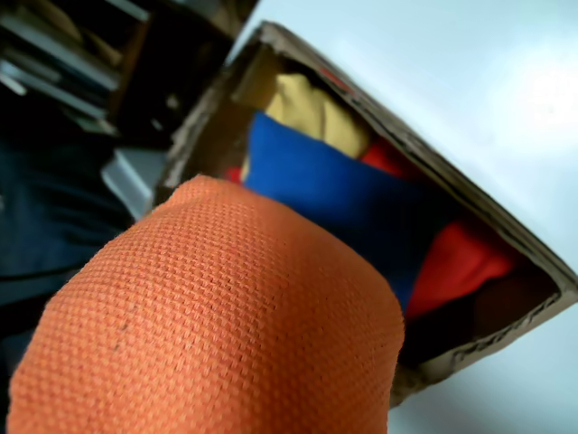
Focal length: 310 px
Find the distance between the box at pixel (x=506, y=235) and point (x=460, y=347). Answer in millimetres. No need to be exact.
43 mm
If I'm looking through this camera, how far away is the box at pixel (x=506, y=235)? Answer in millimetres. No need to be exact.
100 mm
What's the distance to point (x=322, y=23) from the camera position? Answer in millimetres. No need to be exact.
183 mm
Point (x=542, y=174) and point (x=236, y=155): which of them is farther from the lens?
Point (x=236, y=155)
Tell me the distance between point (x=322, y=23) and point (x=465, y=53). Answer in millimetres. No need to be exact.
80 mm
